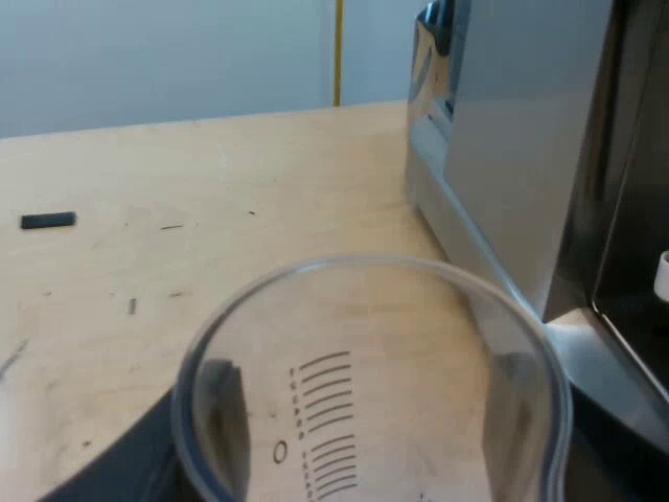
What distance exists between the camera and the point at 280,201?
405 millimetres

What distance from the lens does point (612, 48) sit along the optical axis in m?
0.19

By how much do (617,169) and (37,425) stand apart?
249mm

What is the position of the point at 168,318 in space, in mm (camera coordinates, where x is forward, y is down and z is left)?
(321, 26, 88)

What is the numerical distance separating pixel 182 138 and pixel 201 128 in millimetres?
20

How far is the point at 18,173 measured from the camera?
1.412 ft

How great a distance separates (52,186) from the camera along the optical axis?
1.369 ft

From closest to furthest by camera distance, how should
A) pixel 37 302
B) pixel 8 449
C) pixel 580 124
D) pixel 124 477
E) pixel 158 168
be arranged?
1. pixel 124 477
2. pixel 580 124
3. pixel 8 449
4. pixel 37 302
5. pixel 158 168

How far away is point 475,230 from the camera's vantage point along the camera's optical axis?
29.7 cm

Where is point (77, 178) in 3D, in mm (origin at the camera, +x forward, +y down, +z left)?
(426, -59, 176)

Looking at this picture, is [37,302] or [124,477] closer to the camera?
[124,477]

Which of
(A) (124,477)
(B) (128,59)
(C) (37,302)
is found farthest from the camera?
(B) (128,59)

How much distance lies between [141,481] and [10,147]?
17.71 inches

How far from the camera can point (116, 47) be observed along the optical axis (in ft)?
2.79

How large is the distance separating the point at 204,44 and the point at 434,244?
0.63 m

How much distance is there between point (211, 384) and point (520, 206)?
0.594 ft

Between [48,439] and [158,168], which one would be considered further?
[158,168]

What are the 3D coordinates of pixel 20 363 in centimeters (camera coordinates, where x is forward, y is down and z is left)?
(29.7, 4.5, 15.0)

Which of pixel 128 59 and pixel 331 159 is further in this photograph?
pixel 128 59

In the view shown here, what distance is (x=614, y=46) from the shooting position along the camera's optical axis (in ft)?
0.64

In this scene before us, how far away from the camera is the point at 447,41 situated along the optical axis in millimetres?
364

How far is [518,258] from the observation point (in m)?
0.26

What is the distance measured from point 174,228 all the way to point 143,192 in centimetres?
4.8
